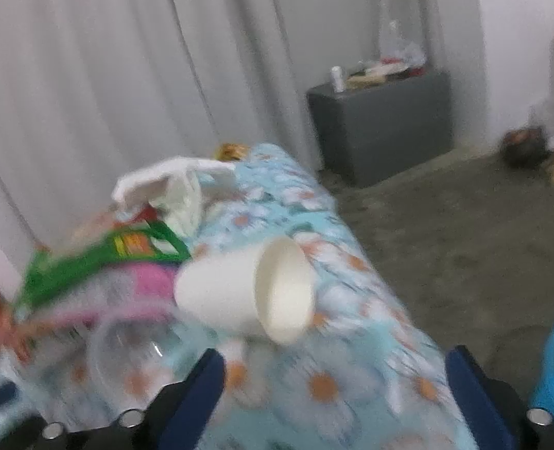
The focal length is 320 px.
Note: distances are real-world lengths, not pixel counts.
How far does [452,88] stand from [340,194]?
0.803 m

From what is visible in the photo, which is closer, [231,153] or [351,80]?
[231,153]

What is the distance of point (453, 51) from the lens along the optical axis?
1.190 metres

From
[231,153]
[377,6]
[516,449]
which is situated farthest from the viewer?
[377,6]

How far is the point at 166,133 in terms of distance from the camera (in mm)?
1197

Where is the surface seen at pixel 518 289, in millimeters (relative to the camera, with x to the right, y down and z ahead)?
(664, 159, 688)

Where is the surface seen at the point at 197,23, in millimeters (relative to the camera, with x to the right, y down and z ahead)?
(-335, -772, 1020)

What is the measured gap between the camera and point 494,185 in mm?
1077

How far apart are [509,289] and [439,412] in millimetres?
755

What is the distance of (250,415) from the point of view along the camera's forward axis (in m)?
0.208

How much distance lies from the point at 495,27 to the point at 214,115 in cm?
125.9

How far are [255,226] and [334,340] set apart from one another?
214 millimetres

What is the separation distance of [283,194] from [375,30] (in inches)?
51.56

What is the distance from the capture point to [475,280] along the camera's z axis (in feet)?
2.528

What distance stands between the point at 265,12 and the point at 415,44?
0.793 metres

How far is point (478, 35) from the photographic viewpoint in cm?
99.4

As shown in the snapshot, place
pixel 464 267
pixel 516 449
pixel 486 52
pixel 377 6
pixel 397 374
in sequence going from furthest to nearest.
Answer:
pixel 377 6, pixel 486 52, pixel 464 267, pixel 397 374, pixel 516 449

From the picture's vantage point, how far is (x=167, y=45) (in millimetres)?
1038

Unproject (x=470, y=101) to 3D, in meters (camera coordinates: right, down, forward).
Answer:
(0.869, -0.628, 1.235)

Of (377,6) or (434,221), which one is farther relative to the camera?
(377,6)

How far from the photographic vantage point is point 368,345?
226 millimetres

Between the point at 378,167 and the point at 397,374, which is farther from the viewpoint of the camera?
the point at 378,167

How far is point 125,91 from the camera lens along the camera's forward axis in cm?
107.4
